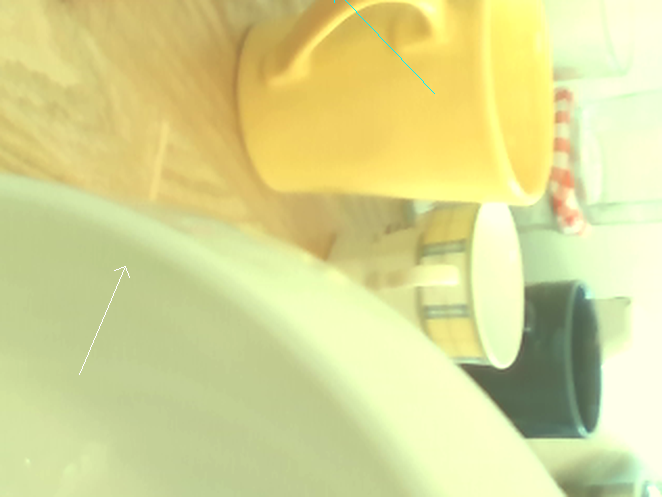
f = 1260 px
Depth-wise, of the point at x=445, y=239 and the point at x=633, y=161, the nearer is the point at x=445, y=239.
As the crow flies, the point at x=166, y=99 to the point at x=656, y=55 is 35 centimeters.
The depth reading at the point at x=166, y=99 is 47 centimeters.
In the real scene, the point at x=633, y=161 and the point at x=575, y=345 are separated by 11 centimeters, point to point.
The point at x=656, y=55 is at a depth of 72 centimeters.
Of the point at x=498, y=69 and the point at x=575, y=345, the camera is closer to the point at x=498, y=69.
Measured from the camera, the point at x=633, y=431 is 93 centimeters away.
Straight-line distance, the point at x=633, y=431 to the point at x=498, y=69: 45 centimeters.
